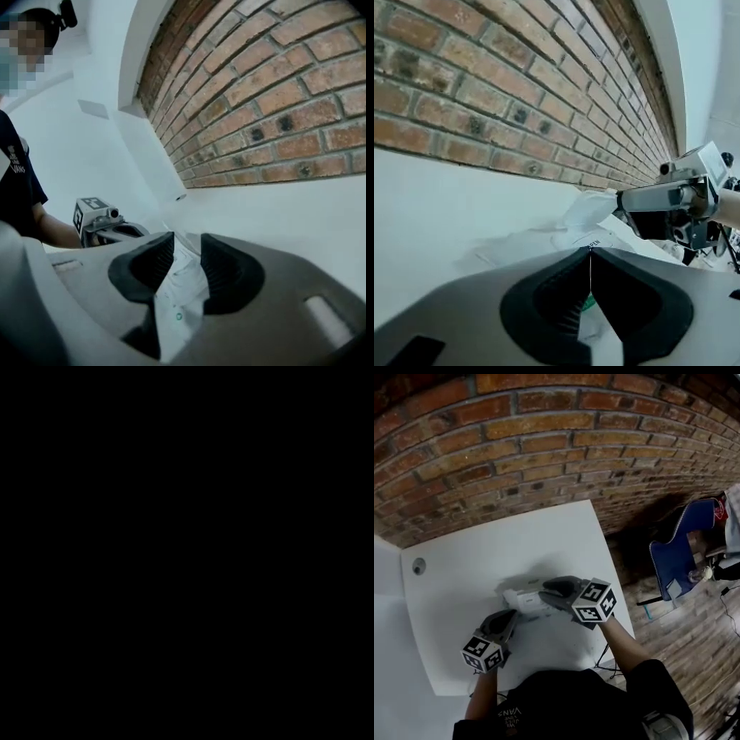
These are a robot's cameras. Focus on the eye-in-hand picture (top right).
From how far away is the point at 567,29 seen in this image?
0.972 feet

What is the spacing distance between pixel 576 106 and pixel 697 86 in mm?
1105

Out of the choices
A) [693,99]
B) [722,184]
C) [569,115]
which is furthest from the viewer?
[693,99]

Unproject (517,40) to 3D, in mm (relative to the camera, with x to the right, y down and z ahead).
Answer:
(-100, -297, 263)

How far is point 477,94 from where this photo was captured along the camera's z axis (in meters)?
0.286

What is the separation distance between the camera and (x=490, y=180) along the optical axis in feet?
1.180

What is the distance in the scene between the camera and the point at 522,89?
33.1 centimetres

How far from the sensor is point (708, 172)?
0.151 m

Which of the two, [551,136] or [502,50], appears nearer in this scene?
[502,50]

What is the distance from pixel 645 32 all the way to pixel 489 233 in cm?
85.1

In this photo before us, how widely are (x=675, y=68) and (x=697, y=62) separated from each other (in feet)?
1.128

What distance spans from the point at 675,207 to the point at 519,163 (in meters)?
0.377

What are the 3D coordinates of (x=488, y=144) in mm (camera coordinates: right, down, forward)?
(-161, -87, 353)

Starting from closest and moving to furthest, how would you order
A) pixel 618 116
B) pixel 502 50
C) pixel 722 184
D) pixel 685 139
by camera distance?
1. pixel 722 184
2. pixel 502 50
3. pixel 618 116
4. pixel 685 139

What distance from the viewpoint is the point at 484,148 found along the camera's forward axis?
1.153 feet

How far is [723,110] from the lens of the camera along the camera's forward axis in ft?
6.668

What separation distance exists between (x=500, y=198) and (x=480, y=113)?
0.599 feet

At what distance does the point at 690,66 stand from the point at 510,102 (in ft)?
3.000

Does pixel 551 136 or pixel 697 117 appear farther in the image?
pixel 697 117

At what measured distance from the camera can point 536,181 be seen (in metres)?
0.481

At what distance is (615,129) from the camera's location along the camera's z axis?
621mm

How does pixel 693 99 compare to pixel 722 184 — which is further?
pixel 693 99

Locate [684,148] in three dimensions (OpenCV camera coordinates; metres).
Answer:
(1.488, -0.403, 1.421)
